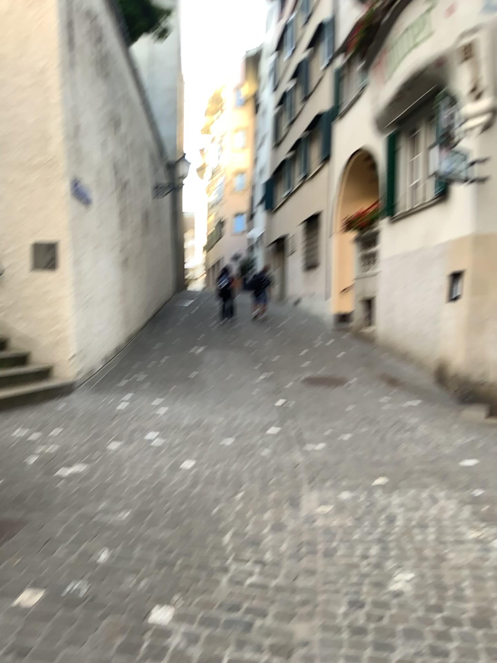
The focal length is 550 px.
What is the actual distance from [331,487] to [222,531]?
1007mm

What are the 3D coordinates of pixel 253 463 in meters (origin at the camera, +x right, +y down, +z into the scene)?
(0.05, 1.06, 4.20)

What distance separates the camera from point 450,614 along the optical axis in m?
2.35

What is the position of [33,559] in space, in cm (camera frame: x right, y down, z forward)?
(-104, 115, 268)

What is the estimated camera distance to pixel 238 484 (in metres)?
3.82

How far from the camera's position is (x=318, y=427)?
16.2 ft

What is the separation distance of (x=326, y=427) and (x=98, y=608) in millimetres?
2956

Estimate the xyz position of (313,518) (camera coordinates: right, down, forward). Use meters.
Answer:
(0.40, 1.19, 3.37)

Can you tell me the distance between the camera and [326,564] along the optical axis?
2.80 meters

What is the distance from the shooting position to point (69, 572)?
8.44ft

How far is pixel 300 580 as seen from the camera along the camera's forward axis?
8.63 feet

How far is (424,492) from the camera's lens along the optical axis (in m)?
3.75

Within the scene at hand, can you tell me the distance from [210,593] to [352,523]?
1.16 m

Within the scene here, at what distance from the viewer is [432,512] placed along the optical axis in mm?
3439

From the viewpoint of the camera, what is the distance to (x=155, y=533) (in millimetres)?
3031

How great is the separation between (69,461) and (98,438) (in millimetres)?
693
